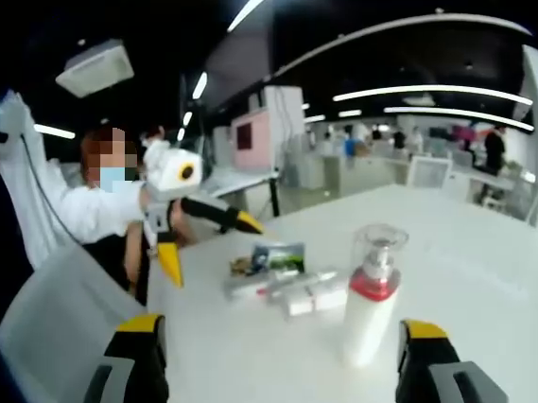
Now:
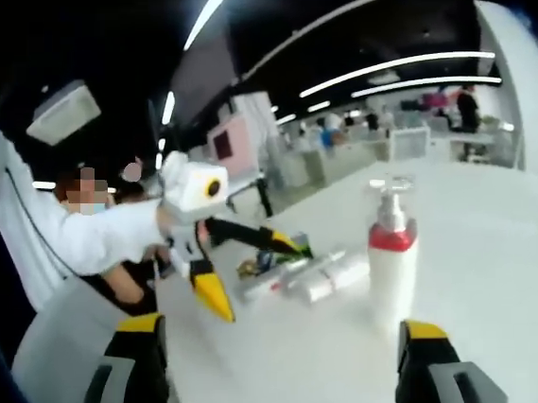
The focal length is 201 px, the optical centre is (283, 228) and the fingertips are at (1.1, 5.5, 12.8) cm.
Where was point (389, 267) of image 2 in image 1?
[363, 311]
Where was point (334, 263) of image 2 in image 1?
[321, 283]
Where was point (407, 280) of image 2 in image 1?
[379, 327]
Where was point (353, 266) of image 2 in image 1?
[338, 290]
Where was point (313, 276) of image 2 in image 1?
[298, 290]
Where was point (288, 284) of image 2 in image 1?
[274, 292]
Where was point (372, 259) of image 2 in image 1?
[349, 300]
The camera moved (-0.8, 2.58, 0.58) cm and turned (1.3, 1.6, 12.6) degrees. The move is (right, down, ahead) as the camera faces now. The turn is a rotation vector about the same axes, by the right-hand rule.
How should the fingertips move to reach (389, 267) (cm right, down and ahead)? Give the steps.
In image 1: (363, 311)
Lens distortion: too large to triangulate
Depth by eye ≈ 14.3 cm
Right of the camera ≈ 8.5 cm
Down from the camera ≈ 3.1 cm
Offset = (right, down, depth) - fingertips = (8.5, 3.1, 14.3) - (1.1, 5.5, 12.8) = (7.4, -2.4, 1.5) cm
Between the fingers? no
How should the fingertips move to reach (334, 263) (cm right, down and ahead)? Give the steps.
In image 1: (321, 283)
Lens distortion: small
Corrected for the turn = (321, 283) rotated by (-1.3, -1.6, -12.6) degrees = (327, 279)
Parallax in y = 279 - 263 = 16 px
Pixels from centre = 279 - 228 = 51 px
Depth = (focal length * move down - pixels from centre * move ahead) / parallax = (201 * 2.58 - 51 * 0.58) / 16 = (518.58 - 29.58) / 16 = 489 / 16 = 30.6 cm
Right of the camera ≈ 8.0 cm
Down from the camera ≈ 5.6 cm
Offset = (right, down, depth) - fingertips = (8.0, 5.6, 30.6) - (1.1, 5.5, 12.8) = (6.9, 0.1, 17.8) cm
Between the fingers? no
